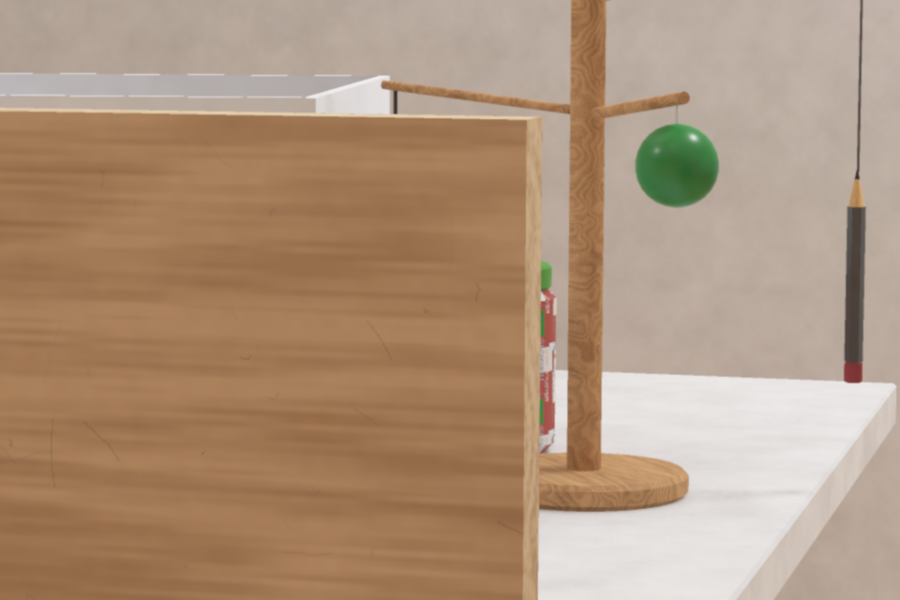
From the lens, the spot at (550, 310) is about 1.66m away.
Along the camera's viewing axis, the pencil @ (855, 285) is 1.54m out.
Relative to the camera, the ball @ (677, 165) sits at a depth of 1.41m.
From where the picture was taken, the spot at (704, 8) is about 3.90m away.
